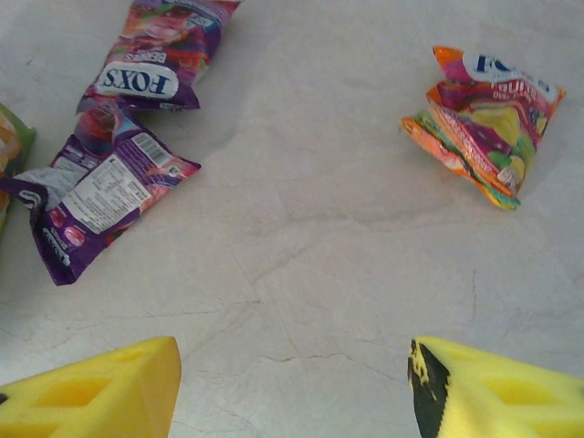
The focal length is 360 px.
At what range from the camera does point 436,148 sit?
305 mm

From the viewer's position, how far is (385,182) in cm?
34.3

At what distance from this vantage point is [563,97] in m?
0.359

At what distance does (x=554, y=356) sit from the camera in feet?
0.945

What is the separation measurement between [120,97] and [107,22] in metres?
0.134

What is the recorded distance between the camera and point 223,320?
31.1 centimetres

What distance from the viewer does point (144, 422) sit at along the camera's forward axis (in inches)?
2.85

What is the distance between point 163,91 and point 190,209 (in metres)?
0.120

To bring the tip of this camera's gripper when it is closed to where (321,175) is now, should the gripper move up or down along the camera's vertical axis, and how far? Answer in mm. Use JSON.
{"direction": "up", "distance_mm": 78}

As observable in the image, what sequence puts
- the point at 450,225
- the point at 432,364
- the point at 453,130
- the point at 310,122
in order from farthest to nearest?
1. the point at 310,122
2. the point at 450,225
3. the point at 453,130
4. the point at 432,364

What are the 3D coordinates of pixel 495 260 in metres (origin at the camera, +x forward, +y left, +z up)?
(0.314, -0.183, -0.036)

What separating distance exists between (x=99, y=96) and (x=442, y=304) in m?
0.393

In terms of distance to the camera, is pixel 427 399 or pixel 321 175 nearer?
pixel 427 399

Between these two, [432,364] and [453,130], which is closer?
[432,364]

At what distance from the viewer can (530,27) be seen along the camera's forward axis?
39.1 cm

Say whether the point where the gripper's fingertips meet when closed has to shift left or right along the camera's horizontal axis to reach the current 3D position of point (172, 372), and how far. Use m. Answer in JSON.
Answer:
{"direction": "left", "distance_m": 0.030}

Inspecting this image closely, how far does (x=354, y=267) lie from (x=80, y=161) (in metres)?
0.278

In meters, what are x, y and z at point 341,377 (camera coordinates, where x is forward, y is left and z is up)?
(0.292, -0.044, -0.128)

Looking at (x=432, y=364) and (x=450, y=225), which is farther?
(x=450, y=225)

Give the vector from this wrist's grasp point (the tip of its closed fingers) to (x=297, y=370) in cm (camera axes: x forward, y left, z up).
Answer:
(20.3, -0.6, -8.9)

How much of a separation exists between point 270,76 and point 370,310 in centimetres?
26.5

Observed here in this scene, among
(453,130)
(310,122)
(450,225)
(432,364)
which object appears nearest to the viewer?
(432,364)

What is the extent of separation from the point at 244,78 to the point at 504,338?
0.353 m

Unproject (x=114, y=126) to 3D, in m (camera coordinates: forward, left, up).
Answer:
(0.326, 0.158, 0.086)

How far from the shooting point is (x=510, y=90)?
31.5 cm

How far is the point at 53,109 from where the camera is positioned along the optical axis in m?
0.393

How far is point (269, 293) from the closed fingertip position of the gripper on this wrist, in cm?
22.6
